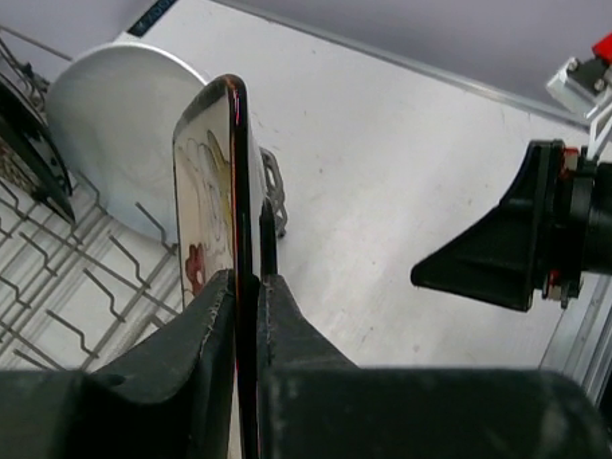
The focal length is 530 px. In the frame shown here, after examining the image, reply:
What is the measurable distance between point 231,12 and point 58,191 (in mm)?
409

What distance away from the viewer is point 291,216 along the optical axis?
24.20 inches

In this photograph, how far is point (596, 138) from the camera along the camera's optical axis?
329mm

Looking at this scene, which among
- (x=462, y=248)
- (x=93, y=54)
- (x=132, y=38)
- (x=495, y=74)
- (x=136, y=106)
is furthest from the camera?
(x=132, y=38)

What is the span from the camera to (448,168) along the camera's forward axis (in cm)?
62.9

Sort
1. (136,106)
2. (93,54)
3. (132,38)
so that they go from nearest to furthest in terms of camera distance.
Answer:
(93,54), (136,106), (132,38)

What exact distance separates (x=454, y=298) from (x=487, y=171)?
165 mm

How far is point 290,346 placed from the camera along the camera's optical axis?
90 millimetres

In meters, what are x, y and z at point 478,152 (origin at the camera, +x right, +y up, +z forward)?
(0.203, 0.091, 0.637)

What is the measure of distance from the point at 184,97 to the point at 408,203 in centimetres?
31.7

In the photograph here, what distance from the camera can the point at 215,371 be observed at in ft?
0.28

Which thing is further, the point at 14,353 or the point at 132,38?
the point at 132,38

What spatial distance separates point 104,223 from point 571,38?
58.1 centimetres

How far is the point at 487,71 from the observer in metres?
0.71

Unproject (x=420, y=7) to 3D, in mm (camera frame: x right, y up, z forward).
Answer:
(146, 284, 680)

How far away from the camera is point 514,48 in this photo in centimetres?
66.3

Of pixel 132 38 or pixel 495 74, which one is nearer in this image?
pixel 495 74

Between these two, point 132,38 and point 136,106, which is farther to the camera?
point 132,38

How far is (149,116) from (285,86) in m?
0.30

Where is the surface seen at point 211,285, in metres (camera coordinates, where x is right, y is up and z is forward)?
(-0.023, -0.014, 0.129)

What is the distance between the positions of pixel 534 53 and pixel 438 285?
0.43m

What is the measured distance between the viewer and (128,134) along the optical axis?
1.580ft

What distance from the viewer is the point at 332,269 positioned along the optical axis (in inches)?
22.90
